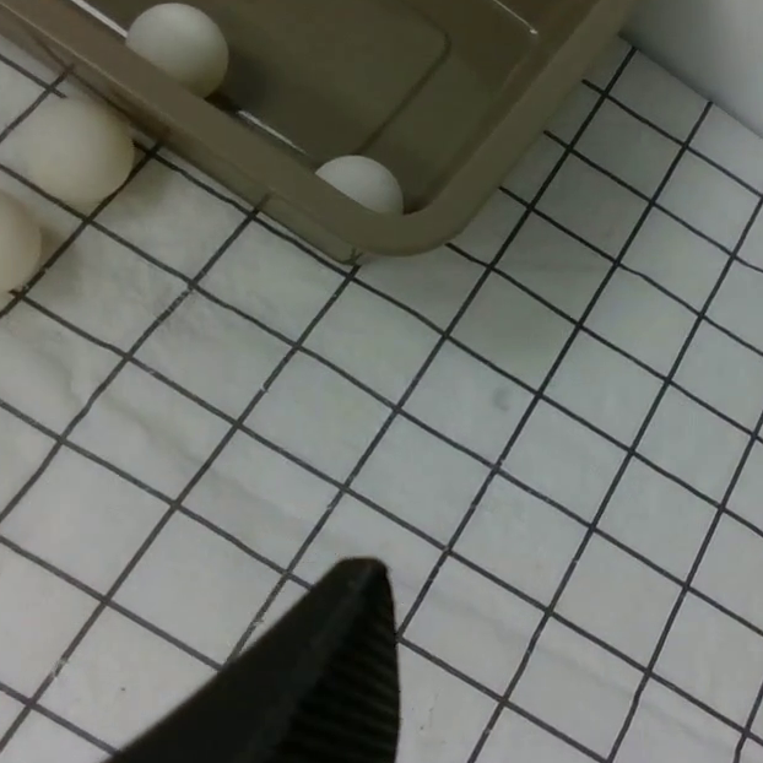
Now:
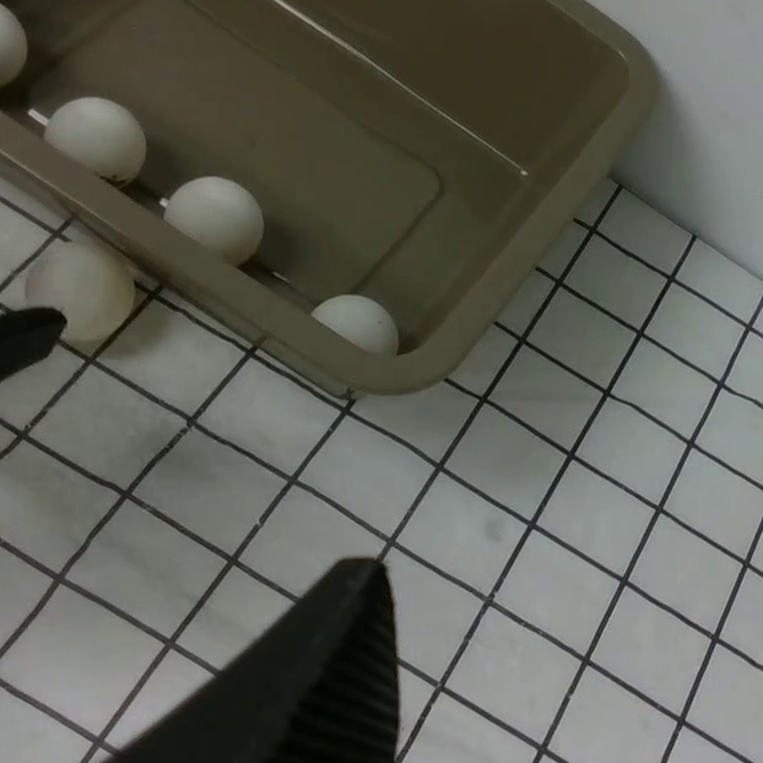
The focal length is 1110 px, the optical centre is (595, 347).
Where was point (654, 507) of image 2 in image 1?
[663, 378]
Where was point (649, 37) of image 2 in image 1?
out of view
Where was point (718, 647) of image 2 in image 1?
[724, 516]
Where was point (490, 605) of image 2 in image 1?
[496, 472]
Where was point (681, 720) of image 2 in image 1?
[686, 586]
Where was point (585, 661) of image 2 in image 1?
[592, 528]
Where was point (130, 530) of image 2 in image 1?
[133, 393]
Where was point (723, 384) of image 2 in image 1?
[735, 256]
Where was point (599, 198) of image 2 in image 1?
[611, 59]
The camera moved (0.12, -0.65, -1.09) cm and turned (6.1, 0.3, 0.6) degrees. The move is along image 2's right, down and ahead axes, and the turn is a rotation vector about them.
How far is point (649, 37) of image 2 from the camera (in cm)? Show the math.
Same point in image 1: out of view, so can't triangulate
Depth by eye ≈ 53.0 cm
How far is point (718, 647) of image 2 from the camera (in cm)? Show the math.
Same point in image 1: (724, 516)
Lens distortion: small
Corrected for the turn = (724, 516) rotated by (-6.1, -0.3, -0.6) degrees = (723, 638)
Shift in y = 638 − 647 = -9 px, too small to triangulate
Depth by eye ≈ 50.4 cm
